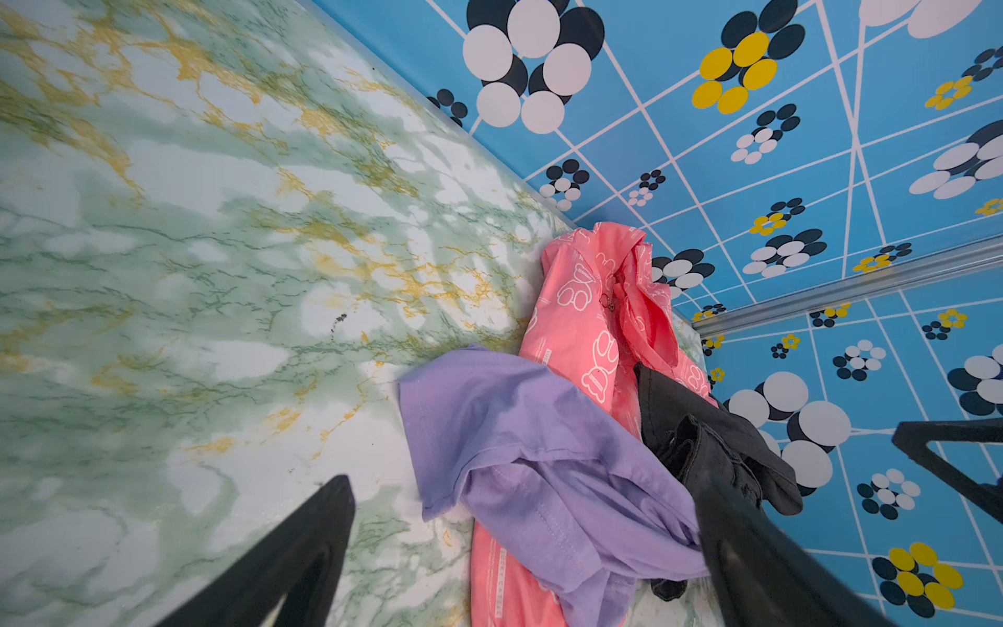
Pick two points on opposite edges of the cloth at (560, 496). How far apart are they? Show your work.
Real span ≈ 28.7 cm
Opposite edges: (402, 380), (670, 578)
Span in pixels = sqrt((670 - 402)^2 + (578 - 380)^2) = 333 px
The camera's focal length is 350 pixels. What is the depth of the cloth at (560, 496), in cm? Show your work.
Depth = focal length * real span / span in pixels = 350 * 28.7 / 333 = 30.2 cm
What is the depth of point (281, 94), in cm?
27.9
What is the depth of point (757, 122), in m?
0.45
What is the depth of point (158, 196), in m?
0.21
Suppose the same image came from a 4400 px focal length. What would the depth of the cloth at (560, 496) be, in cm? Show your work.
Depth = focal length * real span / span in pixels = 4400 * 28.7 / 333 = 379.2 cm
